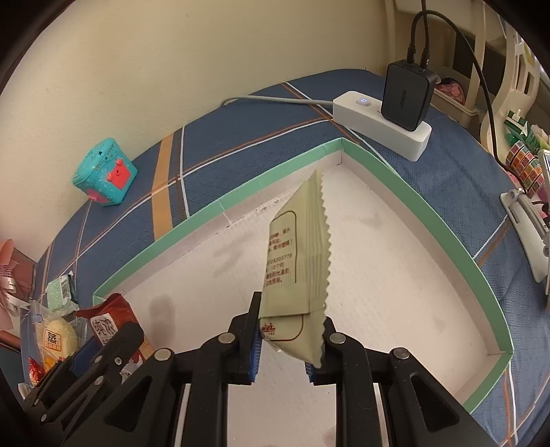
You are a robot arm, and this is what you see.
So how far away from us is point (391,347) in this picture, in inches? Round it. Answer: It's roughly 4 inches from the lens.
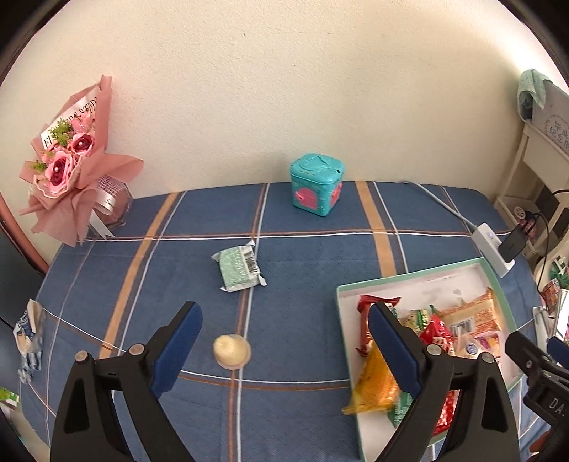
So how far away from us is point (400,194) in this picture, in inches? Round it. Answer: It's roughly 16 inches from the lens.
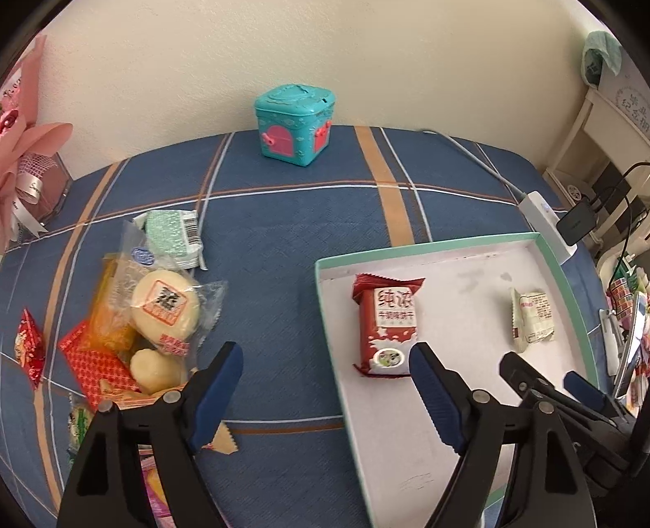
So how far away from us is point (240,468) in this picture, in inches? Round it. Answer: It's roughly 5 inches from the lens.
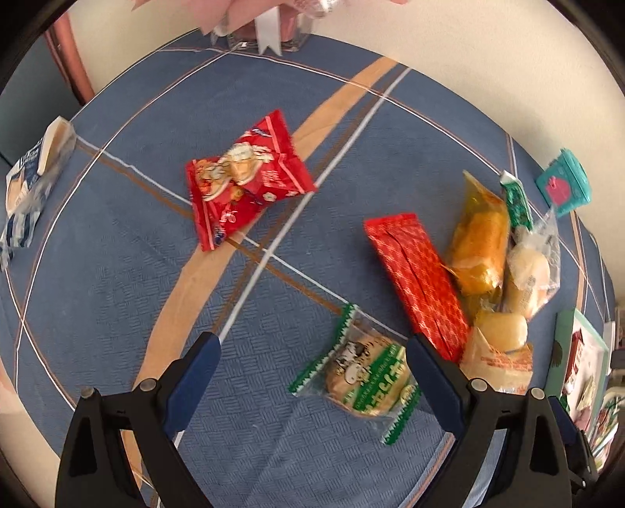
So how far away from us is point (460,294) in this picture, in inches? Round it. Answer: It's roughly 6 inches from the lens.
